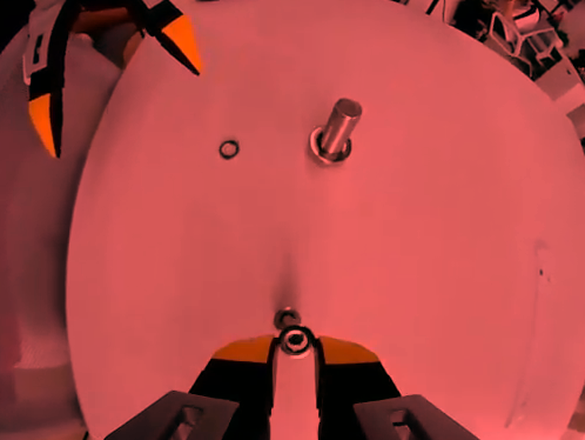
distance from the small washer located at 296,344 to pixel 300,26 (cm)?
The 3D distance between the small washer located at 296,344 and pixel 300,26 comes to 34.0 cm.
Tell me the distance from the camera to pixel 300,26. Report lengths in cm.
Measured from the camera, pixel 300,26 is 25.1 cm away.
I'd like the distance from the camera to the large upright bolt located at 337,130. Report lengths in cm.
The distance between the camera and the large upright bolt located at 337,130 comes out to 16.4 cm.
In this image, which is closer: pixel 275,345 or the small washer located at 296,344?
Between the small washer located at 296,344 and pixel 275,345, the nearer to the camera turns out to be pixel 275,345.
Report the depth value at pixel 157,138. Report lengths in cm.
The depth of pixel 157,138 is 20.0 cm.
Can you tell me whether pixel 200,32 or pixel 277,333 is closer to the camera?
Between pixel 200,32 and pixel 277,333, the one more in the foreground is pixel 277,333.
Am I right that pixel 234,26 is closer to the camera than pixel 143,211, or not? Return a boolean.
False
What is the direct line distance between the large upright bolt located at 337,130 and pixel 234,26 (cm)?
The large upright bolt located at 337,130 and pixel 234,26 sit about 22.6 cm from each other.
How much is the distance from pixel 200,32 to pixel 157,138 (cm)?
The vector from pixel 200,32 to pixel 157,138 has a length of 16.9 cm.
